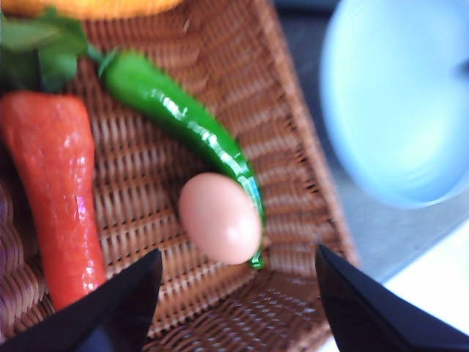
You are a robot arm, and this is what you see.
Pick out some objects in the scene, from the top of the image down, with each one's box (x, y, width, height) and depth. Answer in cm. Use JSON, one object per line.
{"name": "brown wicker basket", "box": [0, 0, 356, 352], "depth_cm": 23.4}
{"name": "light blue bowl", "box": [320, 0, 149, 208], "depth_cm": 33.0}
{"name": "green chili pepper", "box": [89, 46, 176, 223], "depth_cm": 18.6}
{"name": "orange vegetable", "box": [0, 91, 106, 218], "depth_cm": 15.5}
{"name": "brown egg", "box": [179, 173, 83, 91], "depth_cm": 19.1}

